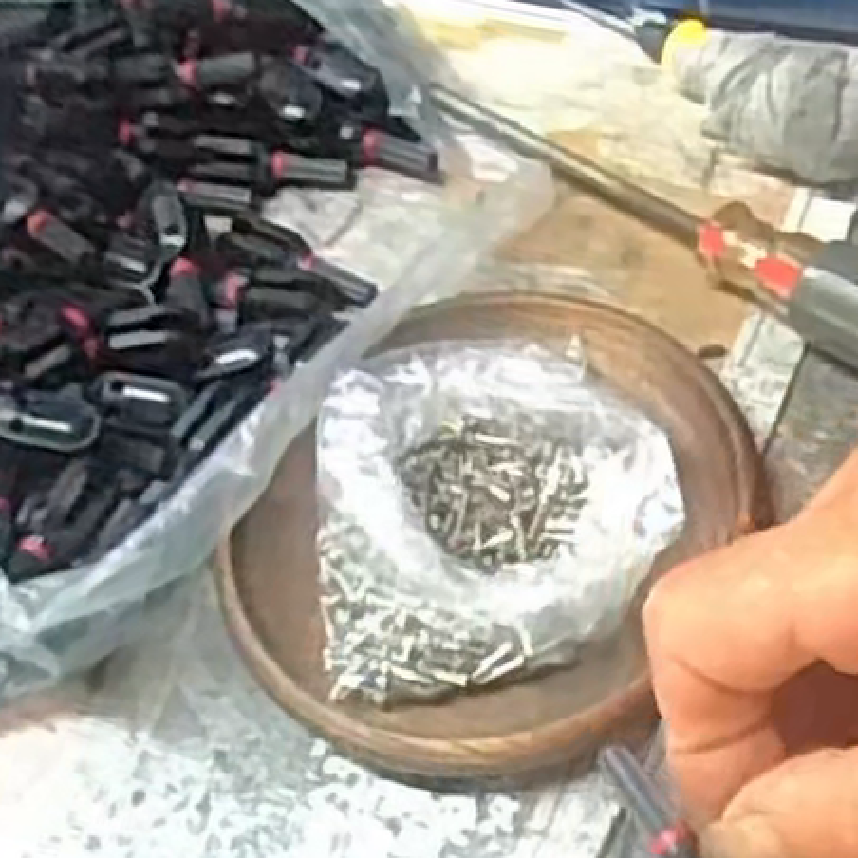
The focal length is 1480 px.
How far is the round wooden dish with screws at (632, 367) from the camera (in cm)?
31.1
